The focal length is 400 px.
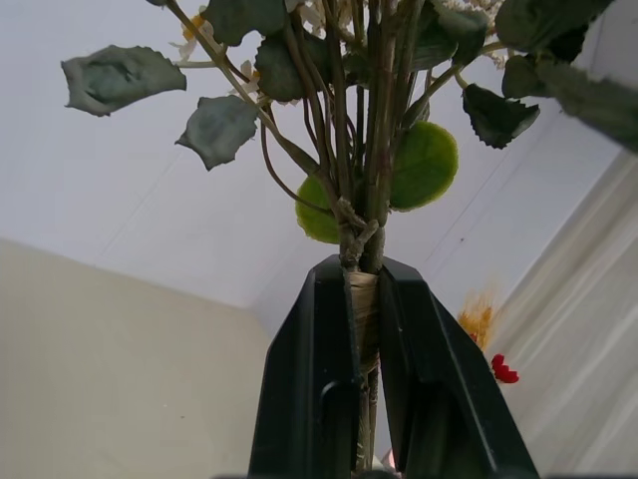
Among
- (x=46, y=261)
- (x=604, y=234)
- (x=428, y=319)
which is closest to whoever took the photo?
(x=428, y=319)

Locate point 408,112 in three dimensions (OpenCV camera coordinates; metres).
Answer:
(0.022, -0.033, 0.098)

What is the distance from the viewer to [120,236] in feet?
2.06

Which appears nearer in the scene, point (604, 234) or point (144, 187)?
point (144, 187)

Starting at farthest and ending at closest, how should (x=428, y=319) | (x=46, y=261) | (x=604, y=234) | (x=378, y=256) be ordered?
(x=604, y=234) > (x=46, y=261) > (x=378, y=256) > (x=428, y=319)

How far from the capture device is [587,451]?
0.92 meters

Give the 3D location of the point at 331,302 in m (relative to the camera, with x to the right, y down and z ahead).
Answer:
(0.002, 0.012, 0.077)

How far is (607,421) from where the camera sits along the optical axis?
91.8 cm

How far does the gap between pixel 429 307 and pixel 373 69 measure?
0.185 feet

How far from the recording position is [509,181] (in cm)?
100.0

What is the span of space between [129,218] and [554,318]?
996 millimetres

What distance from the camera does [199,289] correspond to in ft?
2.68

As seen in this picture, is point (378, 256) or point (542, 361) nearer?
point (378, 256)

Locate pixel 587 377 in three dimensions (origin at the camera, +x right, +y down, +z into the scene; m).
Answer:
(0.654, 0.329, 0.946)

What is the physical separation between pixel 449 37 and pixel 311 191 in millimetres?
50

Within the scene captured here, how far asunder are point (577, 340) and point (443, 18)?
1.11 metres

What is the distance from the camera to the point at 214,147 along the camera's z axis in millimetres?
100

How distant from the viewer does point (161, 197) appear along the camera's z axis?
645 mm

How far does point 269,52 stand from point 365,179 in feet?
0.13

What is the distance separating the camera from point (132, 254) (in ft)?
2.17

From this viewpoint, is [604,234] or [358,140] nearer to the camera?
[358,140]

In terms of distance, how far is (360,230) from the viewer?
0.09 m

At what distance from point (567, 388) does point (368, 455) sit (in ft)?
3.60
